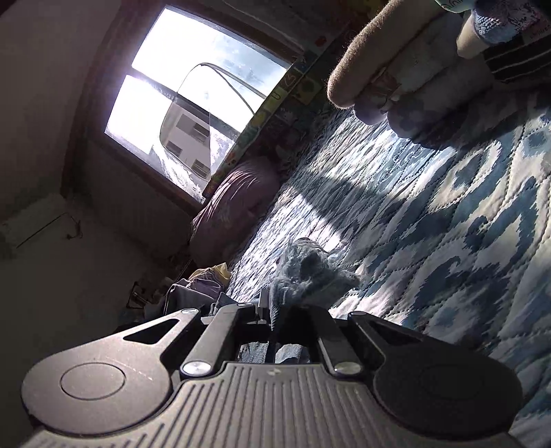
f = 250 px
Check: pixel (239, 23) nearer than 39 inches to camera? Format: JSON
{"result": false}
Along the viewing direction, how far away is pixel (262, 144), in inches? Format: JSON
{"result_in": 68.2}
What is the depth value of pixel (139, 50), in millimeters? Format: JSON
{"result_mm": 1519}
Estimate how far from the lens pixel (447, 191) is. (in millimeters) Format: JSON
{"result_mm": 186}
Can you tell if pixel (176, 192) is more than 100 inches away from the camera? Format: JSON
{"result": false}
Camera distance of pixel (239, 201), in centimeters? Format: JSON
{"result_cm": 137.6}
